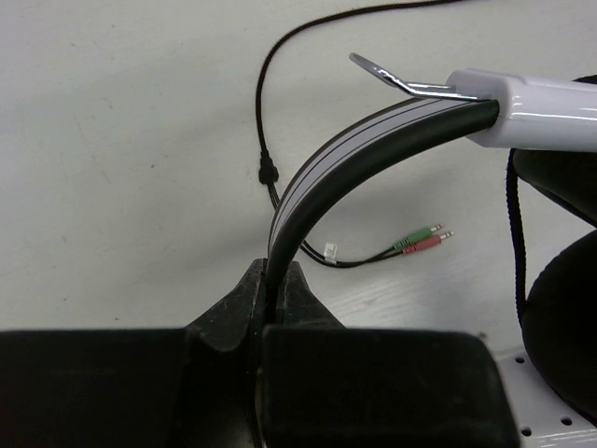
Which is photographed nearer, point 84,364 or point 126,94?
point 84,364

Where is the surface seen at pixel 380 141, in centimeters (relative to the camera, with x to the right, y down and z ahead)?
(2.4, -2.3, 9.8)

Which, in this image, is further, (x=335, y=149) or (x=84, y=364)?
(x=335, y=149)

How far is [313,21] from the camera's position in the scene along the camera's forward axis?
0.306 m

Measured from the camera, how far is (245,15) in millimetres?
306

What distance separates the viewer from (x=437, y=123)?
0.093m

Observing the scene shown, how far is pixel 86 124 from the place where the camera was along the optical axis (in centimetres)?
30.7

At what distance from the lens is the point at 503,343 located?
1.055 feet

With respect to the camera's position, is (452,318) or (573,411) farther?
(452,318)

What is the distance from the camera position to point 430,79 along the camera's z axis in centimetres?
31.1

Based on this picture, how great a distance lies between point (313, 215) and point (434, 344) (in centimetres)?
7.3

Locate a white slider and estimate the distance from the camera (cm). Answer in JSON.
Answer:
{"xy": [532, 104], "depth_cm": 8.9}

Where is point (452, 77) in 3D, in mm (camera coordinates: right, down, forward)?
(47, -44, 107)

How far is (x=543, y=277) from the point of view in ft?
0.553

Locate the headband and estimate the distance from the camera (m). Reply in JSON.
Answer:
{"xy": [345, 150], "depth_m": 0.105}

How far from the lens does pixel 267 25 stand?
1.006 feet

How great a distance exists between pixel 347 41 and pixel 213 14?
0.115 meters

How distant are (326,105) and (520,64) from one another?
6.75 inches

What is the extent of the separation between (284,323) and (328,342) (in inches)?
2.03
